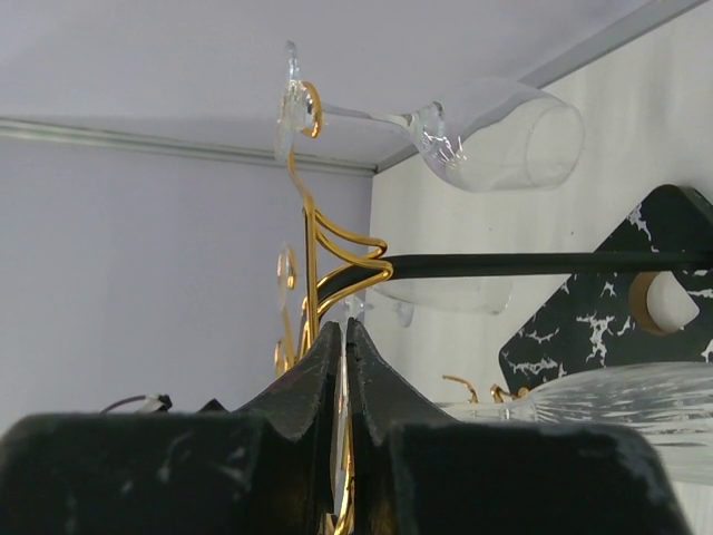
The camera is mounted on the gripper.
farther from viewpoint the spot at (284, 207) vs the spot at (426, 41):
the spot at (284, 207)
range to the spot at (676, 233):
304 millimetres
greater camera distance (the spot at (226, 27), the spot at (52, 380)):
the spot at (52, 380)
nearer the camera, the spot at (157, 64) or the spot at (316, 504):
the spot at (316, 504)
the spot at (316, 504) ↔ the spot at (157, 64) distance:
661 millimetres
dist the spot at (676, 233) to the spot at (226, 27):
472 millimetres
